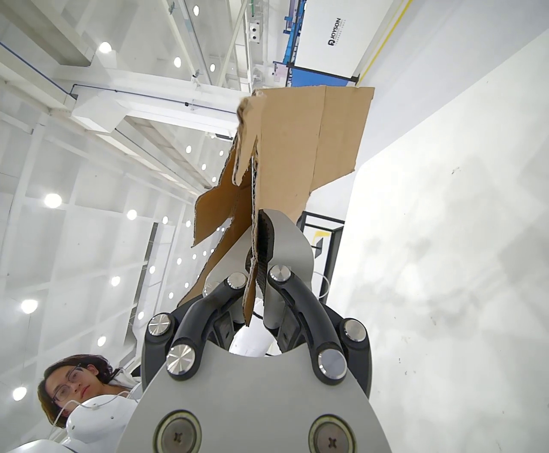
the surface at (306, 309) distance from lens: 7 cm.
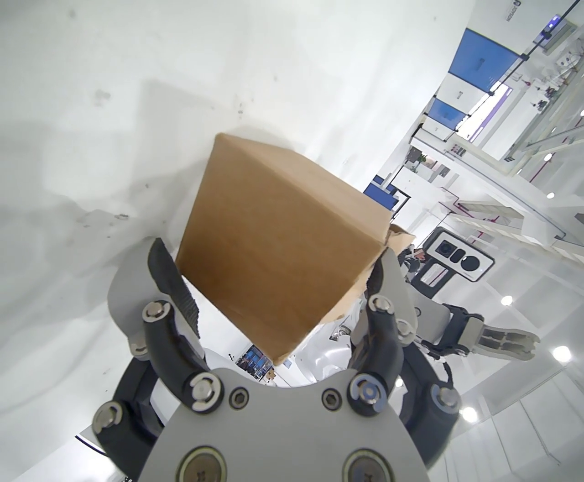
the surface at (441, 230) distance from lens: 24 cm.
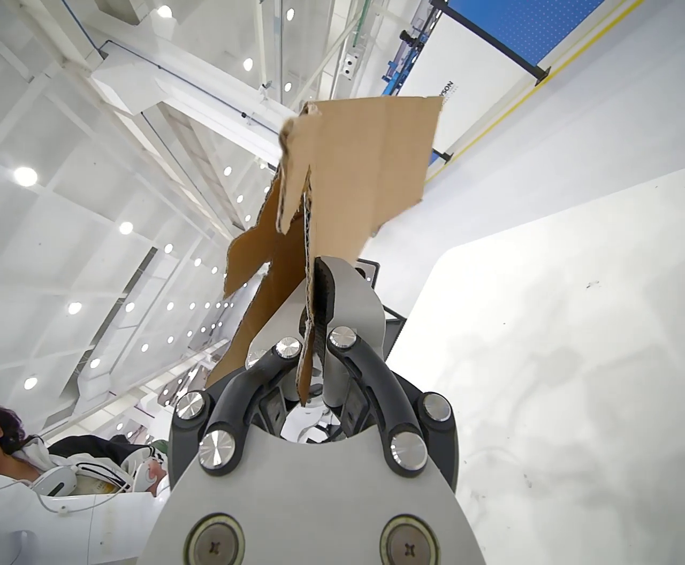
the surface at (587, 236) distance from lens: 30 cm.
